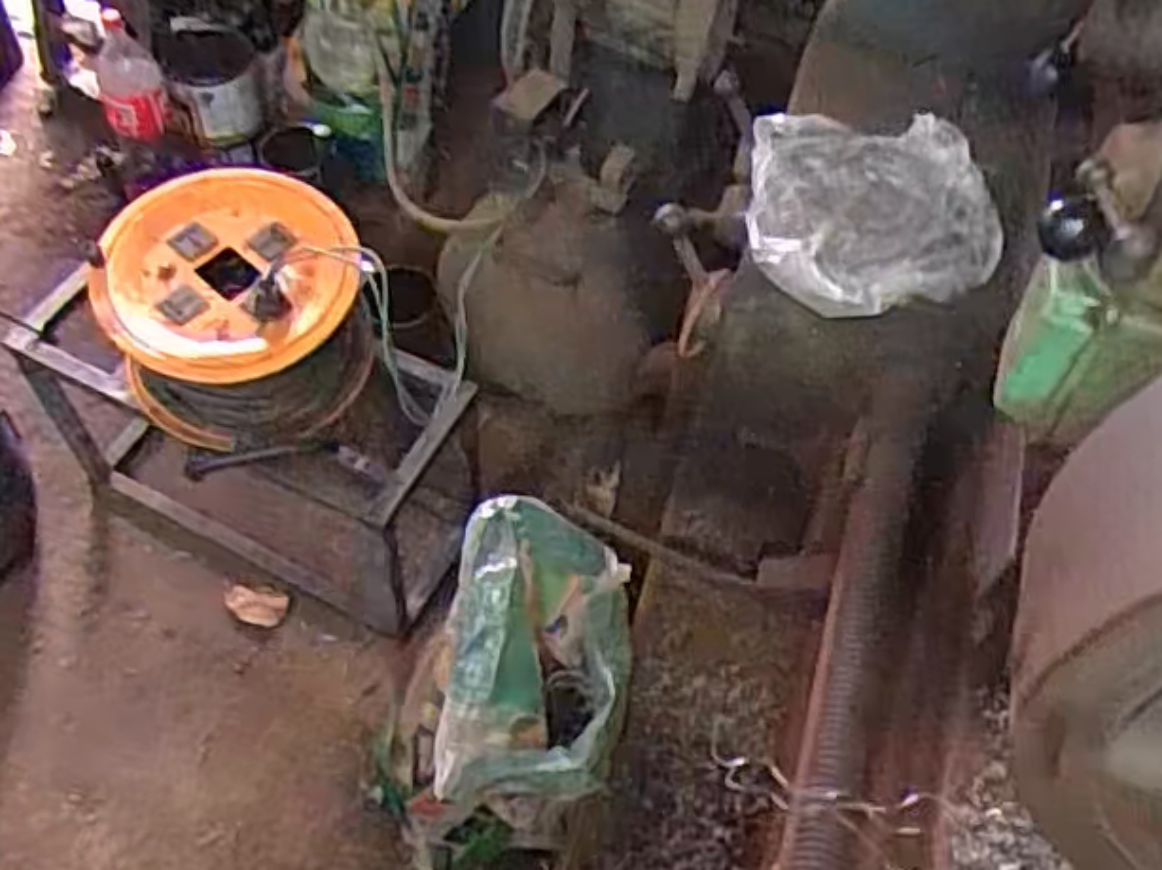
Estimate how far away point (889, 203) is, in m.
0.934
